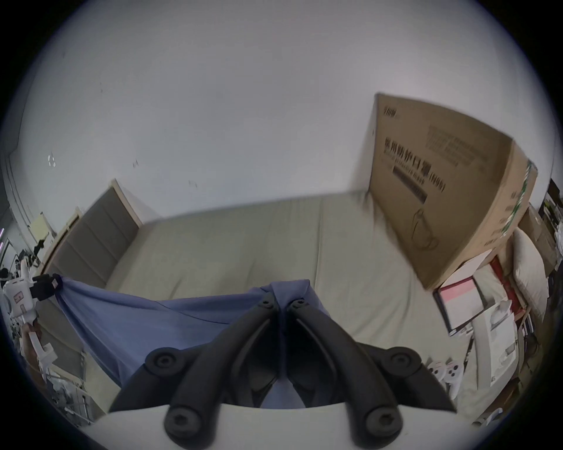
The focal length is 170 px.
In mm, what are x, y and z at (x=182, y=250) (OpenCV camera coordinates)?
(-451, 113, 673)

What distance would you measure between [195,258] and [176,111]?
2.192 ft

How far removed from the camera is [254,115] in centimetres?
59.0

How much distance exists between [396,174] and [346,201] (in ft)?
0.918

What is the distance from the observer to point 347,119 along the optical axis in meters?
0.598

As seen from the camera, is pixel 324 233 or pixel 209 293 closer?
pixel 209 293

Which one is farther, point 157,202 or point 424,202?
point 157,202

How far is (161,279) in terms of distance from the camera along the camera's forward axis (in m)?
0.557

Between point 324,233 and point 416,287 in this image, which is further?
point 324,233

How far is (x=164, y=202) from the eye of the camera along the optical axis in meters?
0.857

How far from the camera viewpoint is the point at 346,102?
1.780 ft

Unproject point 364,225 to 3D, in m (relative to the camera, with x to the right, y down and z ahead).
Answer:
(0.342, -0.001, 0.633)

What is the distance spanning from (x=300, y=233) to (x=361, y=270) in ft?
0.905

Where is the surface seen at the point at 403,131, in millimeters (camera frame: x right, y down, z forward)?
(434, -336, 427)

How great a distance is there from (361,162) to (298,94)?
442mm

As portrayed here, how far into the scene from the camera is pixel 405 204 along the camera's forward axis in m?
0.511

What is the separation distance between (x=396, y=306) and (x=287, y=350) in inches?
18.46

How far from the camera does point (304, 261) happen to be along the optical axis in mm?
550

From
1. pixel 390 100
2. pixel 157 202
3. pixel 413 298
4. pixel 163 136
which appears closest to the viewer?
pixel 413 298

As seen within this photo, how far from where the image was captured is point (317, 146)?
0.689m

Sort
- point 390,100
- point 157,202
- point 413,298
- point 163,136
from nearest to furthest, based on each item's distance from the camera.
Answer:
point 413,298, point 390,100, point 163,136, point 157,202

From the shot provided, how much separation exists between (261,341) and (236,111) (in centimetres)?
75.6

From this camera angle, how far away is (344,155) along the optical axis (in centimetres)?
71.3
